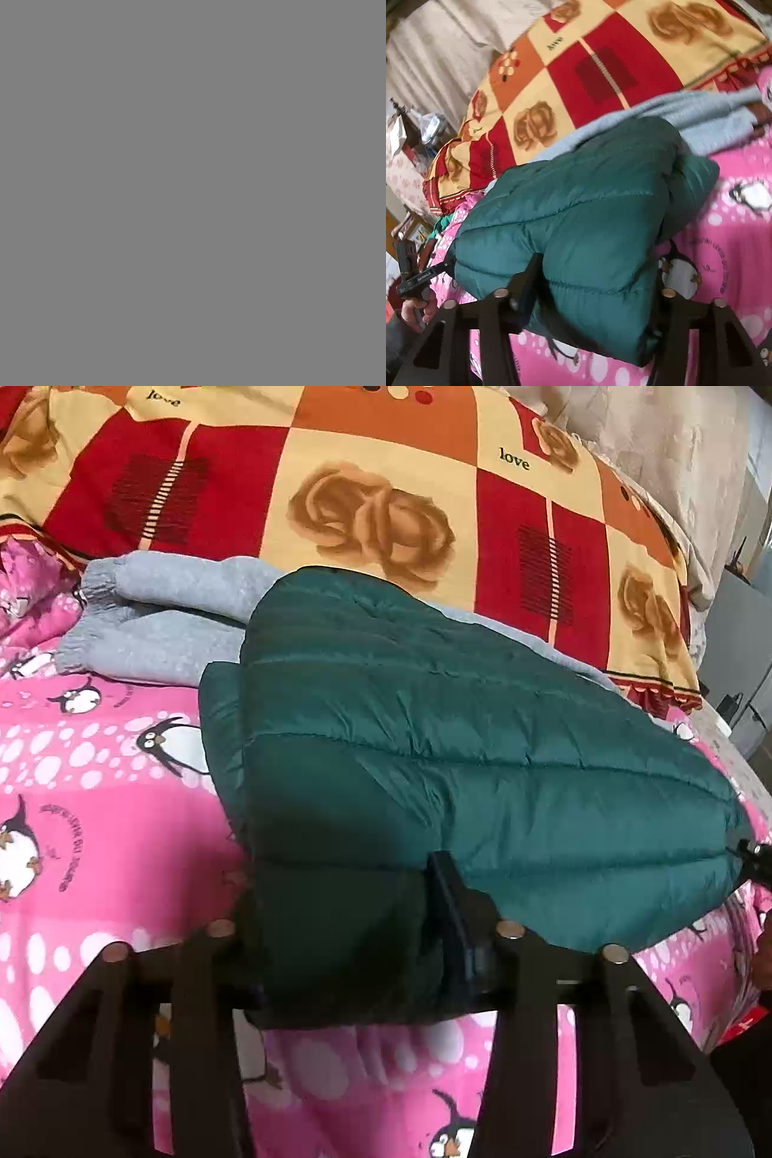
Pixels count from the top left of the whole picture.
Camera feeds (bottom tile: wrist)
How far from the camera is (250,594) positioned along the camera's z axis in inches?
11.48

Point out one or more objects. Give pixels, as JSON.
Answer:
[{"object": "pink penguin blanket", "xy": [30, 814]}, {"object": "folded dark green quilted jacket", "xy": [428, 755]}]

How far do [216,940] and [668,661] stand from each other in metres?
0.759

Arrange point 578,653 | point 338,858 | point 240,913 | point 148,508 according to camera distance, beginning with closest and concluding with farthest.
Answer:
point 240,913
point 338,858
point 148,508
point 578,653

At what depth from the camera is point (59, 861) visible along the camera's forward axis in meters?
0.104

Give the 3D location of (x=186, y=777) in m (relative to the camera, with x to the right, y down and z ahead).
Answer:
(-0.099, 0.002, 0.163)

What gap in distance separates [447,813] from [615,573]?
2.076 feet

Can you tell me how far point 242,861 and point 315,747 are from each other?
0.066m

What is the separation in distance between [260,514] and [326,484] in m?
0.089

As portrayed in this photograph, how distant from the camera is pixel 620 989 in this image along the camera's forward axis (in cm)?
5.6

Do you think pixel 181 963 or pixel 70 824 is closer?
pixel 181 963

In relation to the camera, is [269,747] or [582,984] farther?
[269,747]

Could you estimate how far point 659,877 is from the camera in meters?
0.142

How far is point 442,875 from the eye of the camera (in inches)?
3.97

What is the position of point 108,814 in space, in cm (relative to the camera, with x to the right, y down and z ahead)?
(-12.4, 1.9, 12.9)

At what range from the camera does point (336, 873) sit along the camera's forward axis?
10.0cm

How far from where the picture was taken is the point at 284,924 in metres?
0.086

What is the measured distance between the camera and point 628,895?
13.6 centimetres
